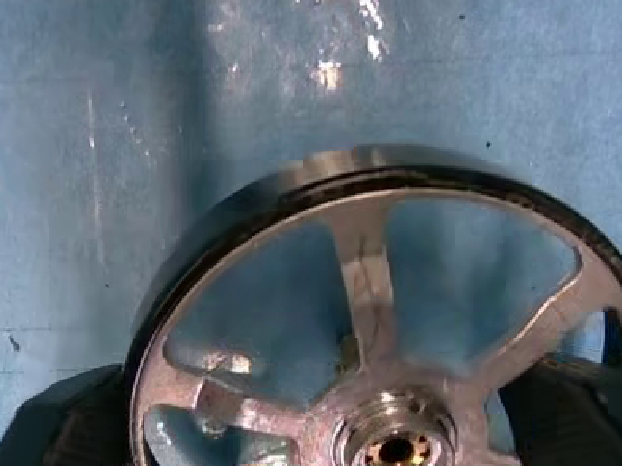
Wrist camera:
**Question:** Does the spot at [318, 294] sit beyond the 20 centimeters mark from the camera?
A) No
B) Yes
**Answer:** A) No

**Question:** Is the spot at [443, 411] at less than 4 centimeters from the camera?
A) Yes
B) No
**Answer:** B) No

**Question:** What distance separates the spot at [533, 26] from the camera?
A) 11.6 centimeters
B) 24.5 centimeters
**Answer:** A) 11.6 centimeters

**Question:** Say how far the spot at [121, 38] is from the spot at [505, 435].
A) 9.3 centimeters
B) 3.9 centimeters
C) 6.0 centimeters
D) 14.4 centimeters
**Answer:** A) 9.3 centimeters

